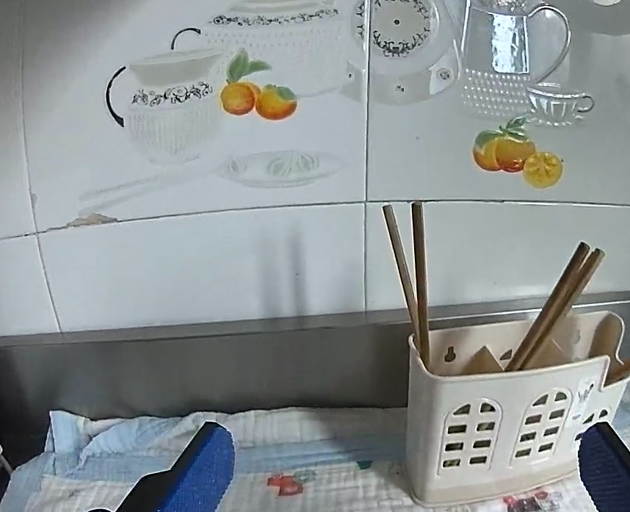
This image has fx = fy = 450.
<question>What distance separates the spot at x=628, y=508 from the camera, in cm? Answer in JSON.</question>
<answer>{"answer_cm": 6.6}</answer>
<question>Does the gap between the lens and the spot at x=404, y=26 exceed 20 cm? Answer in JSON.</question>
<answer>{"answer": true}</answer>
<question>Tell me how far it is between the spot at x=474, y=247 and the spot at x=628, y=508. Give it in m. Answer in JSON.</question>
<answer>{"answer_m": 0.372}</answer>
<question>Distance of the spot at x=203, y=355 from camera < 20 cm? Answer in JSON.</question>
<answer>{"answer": false}</answer>
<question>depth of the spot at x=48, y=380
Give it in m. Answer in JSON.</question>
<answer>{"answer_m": 0.418}</answer>
